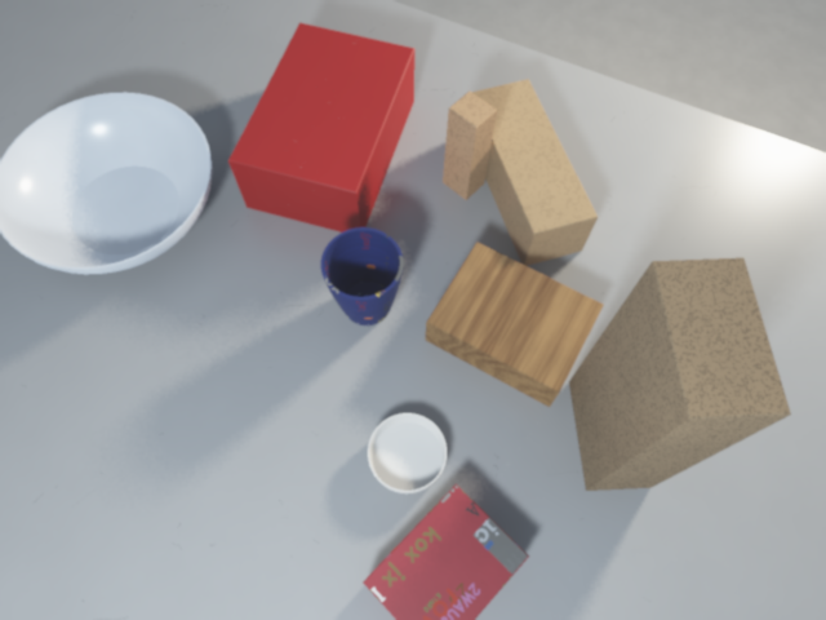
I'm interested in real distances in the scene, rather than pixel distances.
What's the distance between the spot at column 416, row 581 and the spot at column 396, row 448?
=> 10.1 centimetres
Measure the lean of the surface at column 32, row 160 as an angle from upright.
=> 33 deg
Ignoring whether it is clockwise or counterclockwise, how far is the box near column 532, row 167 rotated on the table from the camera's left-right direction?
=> 73 deg
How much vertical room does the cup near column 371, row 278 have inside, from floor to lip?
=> 6.6 centimetres
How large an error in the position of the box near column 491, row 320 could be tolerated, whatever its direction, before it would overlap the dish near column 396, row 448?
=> 6.1 centimetres
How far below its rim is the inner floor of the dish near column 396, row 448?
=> 1.5 centimetres
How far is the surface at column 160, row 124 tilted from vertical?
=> 36 deg
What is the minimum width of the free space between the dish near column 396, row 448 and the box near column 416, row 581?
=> 1.3 centimetres
